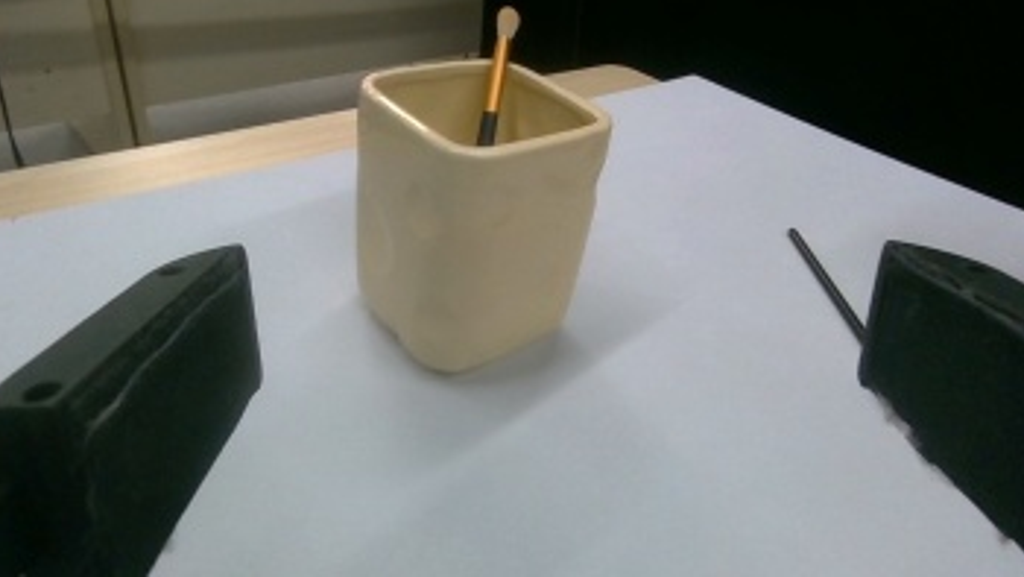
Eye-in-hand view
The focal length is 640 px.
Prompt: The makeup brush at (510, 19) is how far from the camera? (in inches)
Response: About 11 inches.

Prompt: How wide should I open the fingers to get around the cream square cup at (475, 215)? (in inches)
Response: About 4 inches.

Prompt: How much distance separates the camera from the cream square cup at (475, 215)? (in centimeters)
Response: About 22 centimeters.

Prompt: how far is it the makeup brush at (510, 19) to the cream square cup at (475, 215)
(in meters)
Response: About 0.11 meters.

